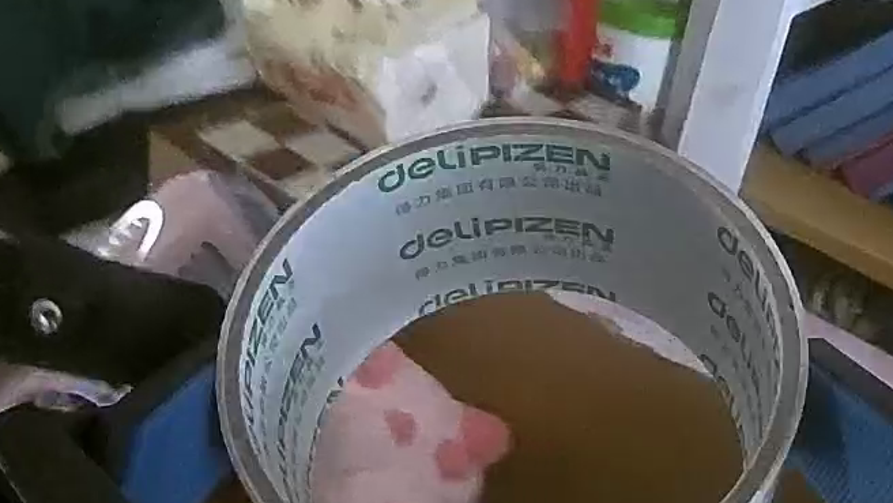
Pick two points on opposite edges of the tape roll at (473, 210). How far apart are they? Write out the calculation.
Physical span ≈ 7.0 cm
Edge pixels: (218, 377), (806, 377)
Span in pixels = 806 - 218 = 588 px
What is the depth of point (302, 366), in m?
0.140
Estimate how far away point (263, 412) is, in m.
0.121
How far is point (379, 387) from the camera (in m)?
0.339
